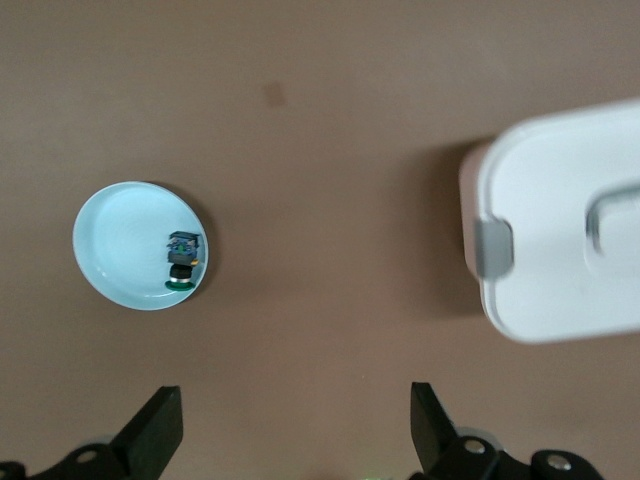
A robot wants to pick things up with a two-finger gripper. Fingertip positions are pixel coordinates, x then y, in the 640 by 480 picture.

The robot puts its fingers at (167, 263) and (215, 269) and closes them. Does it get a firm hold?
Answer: Yes

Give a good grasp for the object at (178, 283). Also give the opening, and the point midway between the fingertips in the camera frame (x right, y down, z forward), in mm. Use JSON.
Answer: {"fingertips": [[163, 273], [186, 304]], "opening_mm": 56, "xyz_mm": [-214, 65, 560]}

